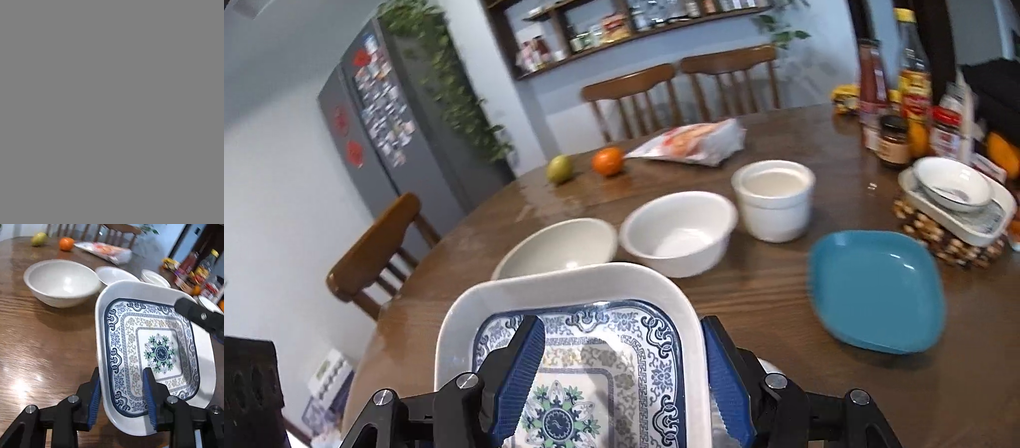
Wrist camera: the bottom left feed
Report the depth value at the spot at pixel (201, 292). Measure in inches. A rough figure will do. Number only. 20
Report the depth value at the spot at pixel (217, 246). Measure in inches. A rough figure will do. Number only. 82
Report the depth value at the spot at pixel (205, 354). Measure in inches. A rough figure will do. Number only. 6
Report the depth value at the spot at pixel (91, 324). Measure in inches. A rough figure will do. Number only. 10
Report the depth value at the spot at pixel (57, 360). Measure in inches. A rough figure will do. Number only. 8
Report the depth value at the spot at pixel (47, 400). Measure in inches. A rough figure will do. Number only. 6
